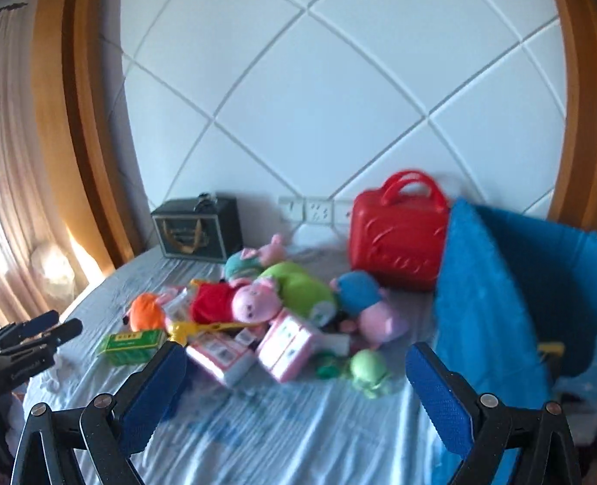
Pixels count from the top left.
### The spot at (402, 200) is how far from the camera?
A: 1241 millimetres
B: 132 millimetres
C: 587 millimetres
D: 278 millimetres
C

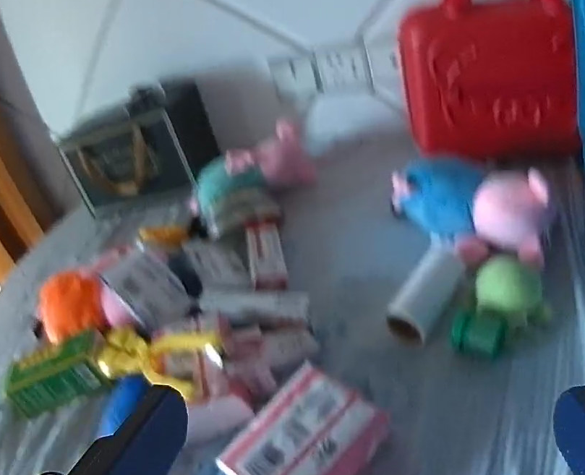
### The spot at (375, 185) is how far from the camera?
A: 236 millimetres
B: 390 millimetres
C: 644 millimetres
C

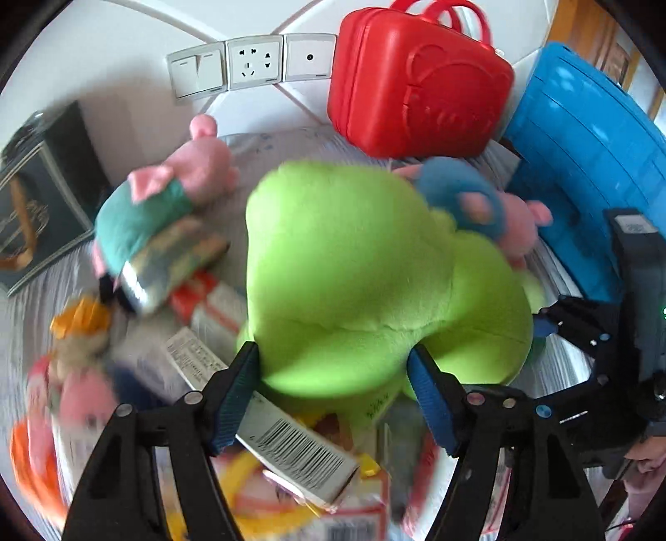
### The spot at (413, 335) is how far from the camera?
A: 18 millimetres
B: 61 millimetres
C: 113 millimetres
D: 33 millimetres
C

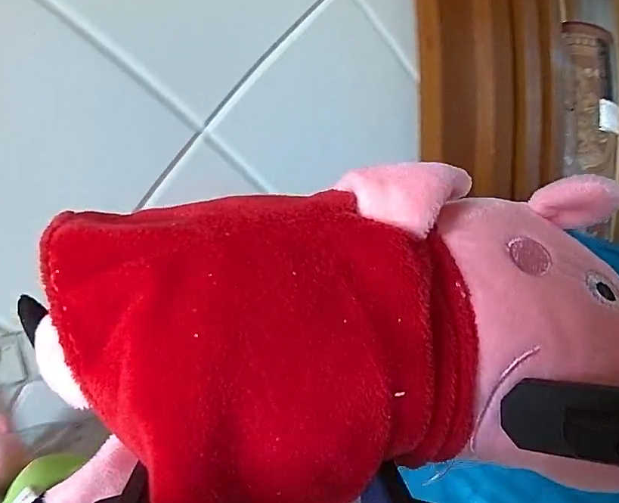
### The spot at (605, 104) is how far from the camera?
A: 1827 millimetres
B: 703 millimetres
C: 1133 millimetres
C

